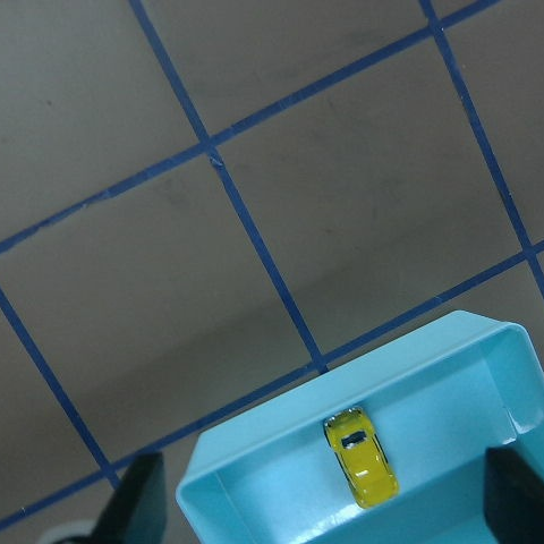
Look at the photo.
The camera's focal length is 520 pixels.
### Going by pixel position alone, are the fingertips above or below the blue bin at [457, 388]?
In the photo, the fingertips are below the blue bin at [457, 388].

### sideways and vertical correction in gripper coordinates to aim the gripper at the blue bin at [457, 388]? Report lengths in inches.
It's 6.6 in right and 3.8 in down in the gripper's frame.

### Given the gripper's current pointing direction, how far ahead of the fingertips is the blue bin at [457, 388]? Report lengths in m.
Roughly 0.375 m ahead of the tips.

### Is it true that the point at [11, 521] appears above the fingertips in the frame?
No.

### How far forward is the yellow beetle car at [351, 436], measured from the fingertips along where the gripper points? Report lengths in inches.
That'd be 13.2 in.

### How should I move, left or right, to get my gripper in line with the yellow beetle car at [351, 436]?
Right, no doubt.

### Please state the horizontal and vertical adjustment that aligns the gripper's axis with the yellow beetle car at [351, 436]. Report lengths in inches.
Go 2.1 in right and 5.2 in down.

